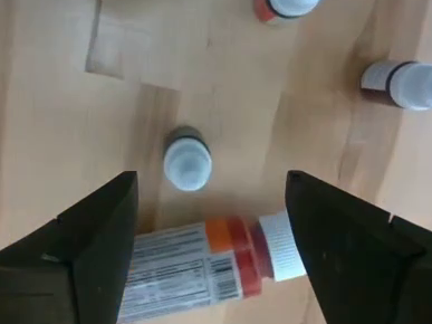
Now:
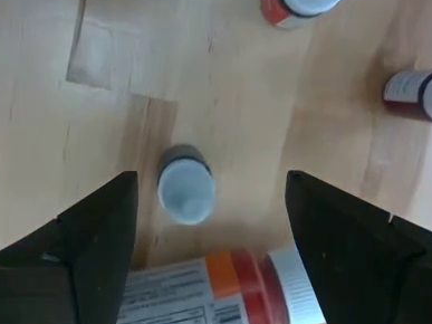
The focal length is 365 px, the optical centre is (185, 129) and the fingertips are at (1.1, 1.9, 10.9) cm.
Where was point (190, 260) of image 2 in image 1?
[192, 224]
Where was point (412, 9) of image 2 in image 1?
[386, 7]
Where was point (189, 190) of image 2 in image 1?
[189, 164]
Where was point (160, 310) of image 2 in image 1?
[166, 262]
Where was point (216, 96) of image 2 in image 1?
[214, 85]
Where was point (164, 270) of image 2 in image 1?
[170, 232]
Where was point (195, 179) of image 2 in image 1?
[195, 155]
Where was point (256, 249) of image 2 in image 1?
[247, 217]
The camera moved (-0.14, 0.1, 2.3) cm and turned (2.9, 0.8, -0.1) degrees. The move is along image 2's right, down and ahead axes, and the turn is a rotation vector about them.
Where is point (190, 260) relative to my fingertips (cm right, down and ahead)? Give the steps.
Same point in image 1: (192, 224)
Lens distortion: small
With the camera's turn undone = (192, 224) rotated by (-2.9, -0.8, 0.1) degrees = (187, 244)
Disparity in y = 244 - 260 = -16 px
Pixels from centre = 244 - 129 = 115 px
Depth = (focal length * move down - pixels from centre * move ahead) / disparity = (365 * 0.1 - 115 * 2.3) / (-16) = (36.5 - 264.5) / (-16) = -228 / (-16) = 14.2 cm
Right of the camera = (x - centre x) * depth / focal length = (190 - 185) * 14.2 / 365 = 0.2 cm
Down from the camera = (y - centre y) * depth / focal length = (260 - 129) * 14.2 / 365 = 5.1 cm
From the fingertips = (right, down, depth) - fingertips = (0.2, 5.1, 14.2) - (1.1, 1.9, 10.9) = (-0.9, 3.2, 3.3) cm
Between the fingers? no
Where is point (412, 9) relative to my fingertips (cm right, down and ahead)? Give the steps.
Same point in image 1: (386, 7)
Lens distortion: small
With the camera's turn undone = (386, 7) rotated by (-2.9, -0.8, 0.1) degrees = (377, 28)
Disparity in x = 377 - 412 = -35 px
Pixels from centre = 377 - 185 = 192 px
Depth = (focal length * move right - pixels from centre * move ahead) / disparity = (365 * (-0.14) - 192 * 2.3) / (-35) = (-51.1 - 441.6) / (-35) = -492.7 / (-35) = 14.1 cm
Right of the camera = (x - centre x) * depth / focal length = (412 - 185) * 14.1 / 365 = 8.8 cm
Down from the camera = (y - centre y) * depth / focal length = (9 - 129) * 14.1 / 365 = -4.6 cm
From the fingertips = (right, down, depth) - fingertips = (8.8, -4.6, 14.1) - (1.1, 1.9, 10.9) = (7.7, -6.5, 3.2) cm
Between the fingers? no
